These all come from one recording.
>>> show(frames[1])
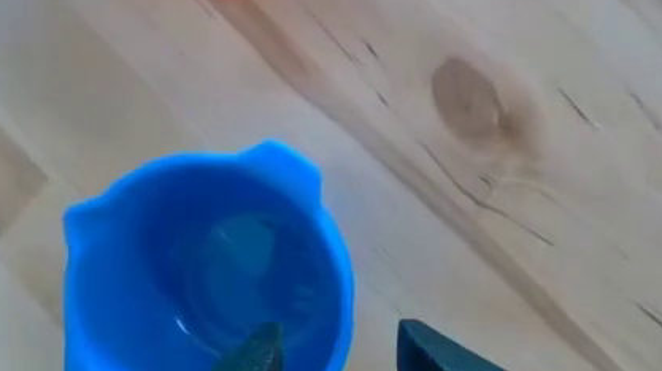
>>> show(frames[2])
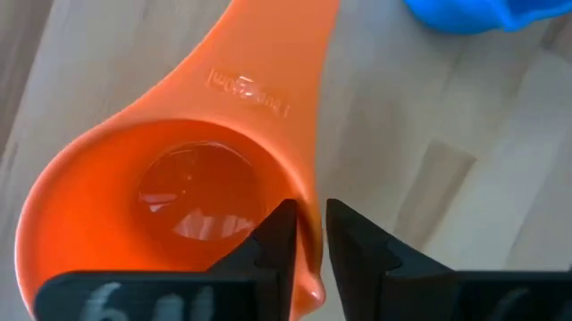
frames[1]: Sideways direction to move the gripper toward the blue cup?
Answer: Left.
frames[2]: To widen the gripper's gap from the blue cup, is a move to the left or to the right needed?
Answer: Left.
